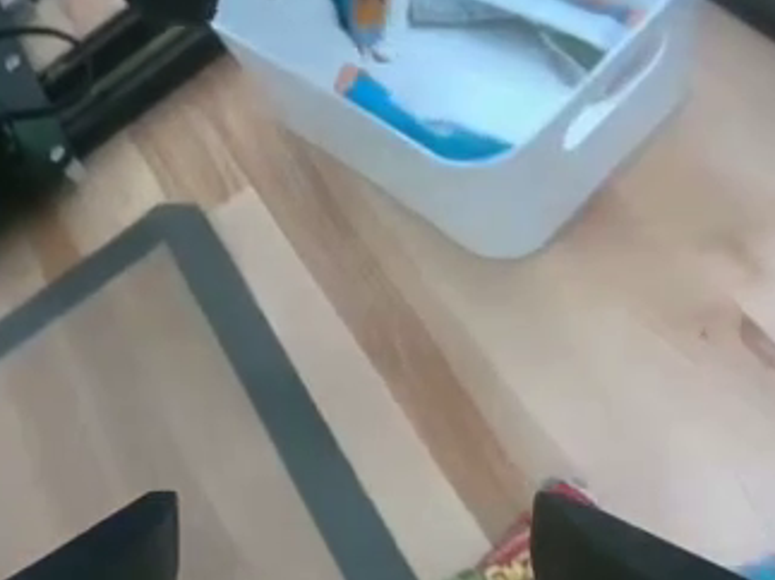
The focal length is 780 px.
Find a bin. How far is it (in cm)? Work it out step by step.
Pixel: (497, 97)
Edges: (272, 105), (673, 105)
Size in the image = 673 − 272 = 401 px
Physical size ≈ 18.2 cm
Depth = focal length × physical size ÷ size in the image = 780 × 18.2 ÷ 401 = 35.4 cm
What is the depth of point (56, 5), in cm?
55.2
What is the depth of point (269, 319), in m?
0.380
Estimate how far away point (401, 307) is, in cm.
35.5
